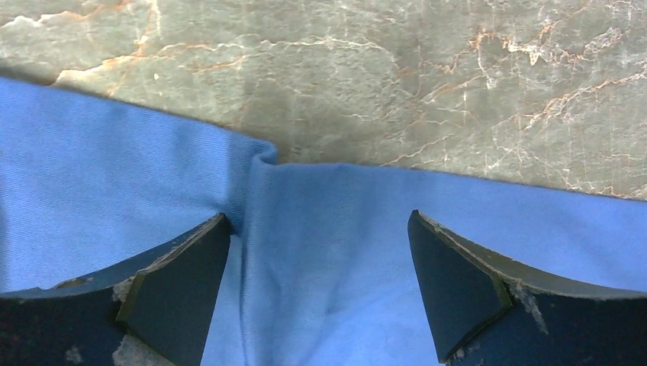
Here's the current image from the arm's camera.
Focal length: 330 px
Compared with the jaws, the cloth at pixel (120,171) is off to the left.
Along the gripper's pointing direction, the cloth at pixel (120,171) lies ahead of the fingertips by 1.1 cm.
